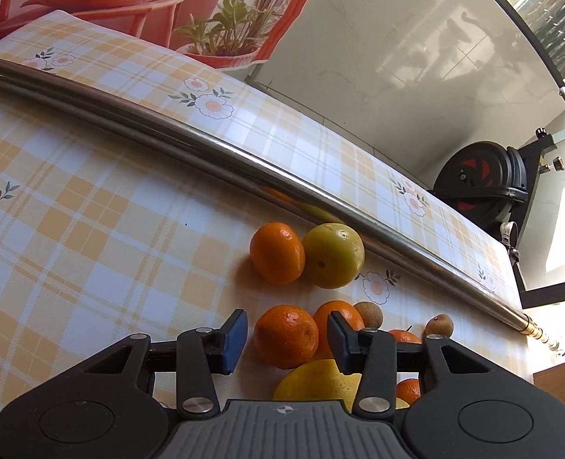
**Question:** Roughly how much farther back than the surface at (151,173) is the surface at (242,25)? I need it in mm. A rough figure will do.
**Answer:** 531

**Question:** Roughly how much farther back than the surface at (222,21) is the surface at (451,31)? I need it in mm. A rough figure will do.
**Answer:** 218

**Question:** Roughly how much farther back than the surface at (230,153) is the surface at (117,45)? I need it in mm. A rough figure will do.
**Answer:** 51

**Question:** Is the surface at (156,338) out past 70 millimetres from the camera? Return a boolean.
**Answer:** true

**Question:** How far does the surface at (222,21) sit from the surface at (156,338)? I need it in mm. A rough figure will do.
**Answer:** 828

